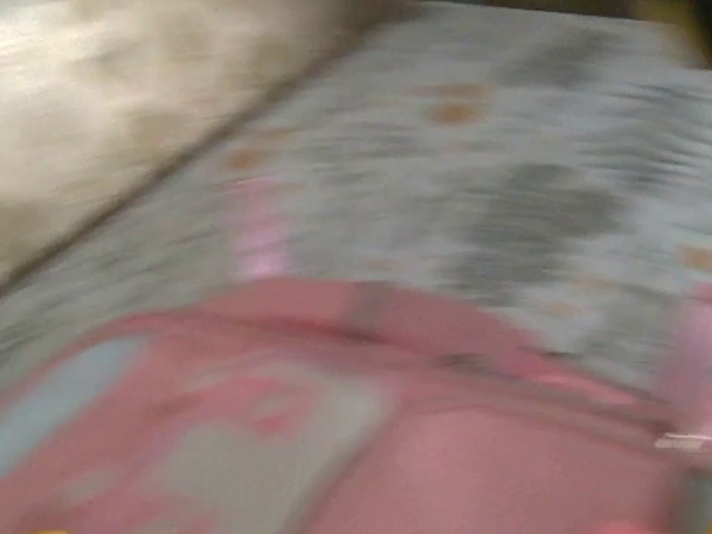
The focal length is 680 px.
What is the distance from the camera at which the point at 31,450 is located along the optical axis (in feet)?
0.84

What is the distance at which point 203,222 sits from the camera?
517mm

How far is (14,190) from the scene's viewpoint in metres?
0.51

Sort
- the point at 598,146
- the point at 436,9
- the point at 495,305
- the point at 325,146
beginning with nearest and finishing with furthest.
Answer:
the point at 495,305
the point at 598,146
the point at 325,146
the point at 436,9

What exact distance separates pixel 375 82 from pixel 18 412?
459 millimetres

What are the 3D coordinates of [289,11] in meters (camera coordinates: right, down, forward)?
(-0.063, -0.245, 0.665)

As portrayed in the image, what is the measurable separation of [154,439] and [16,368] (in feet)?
0.78

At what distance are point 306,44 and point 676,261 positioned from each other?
44.5 cm

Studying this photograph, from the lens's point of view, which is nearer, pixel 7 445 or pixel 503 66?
pixel 7 445

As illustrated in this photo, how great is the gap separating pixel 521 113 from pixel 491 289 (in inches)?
8.19

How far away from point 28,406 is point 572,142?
1.315ft

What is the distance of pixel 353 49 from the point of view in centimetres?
71.2

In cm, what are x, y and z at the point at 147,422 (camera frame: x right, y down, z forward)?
(-7.8, 5.8, 25.1)

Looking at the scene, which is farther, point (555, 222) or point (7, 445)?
point (555, 222)

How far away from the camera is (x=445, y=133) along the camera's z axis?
1.796 feet

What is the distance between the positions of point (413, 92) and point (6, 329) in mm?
382

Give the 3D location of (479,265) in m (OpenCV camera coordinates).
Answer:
(0.077, -0.001, 0.419)

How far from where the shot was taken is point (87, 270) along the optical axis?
1.631 feet

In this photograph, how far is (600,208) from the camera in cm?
43.8

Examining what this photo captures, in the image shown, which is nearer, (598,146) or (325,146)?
(598,146)

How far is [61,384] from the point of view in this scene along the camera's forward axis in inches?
11.48

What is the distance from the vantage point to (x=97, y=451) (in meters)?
0.25

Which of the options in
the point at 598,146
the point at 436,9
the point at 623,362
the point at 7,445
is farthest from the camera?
the point at 436,9
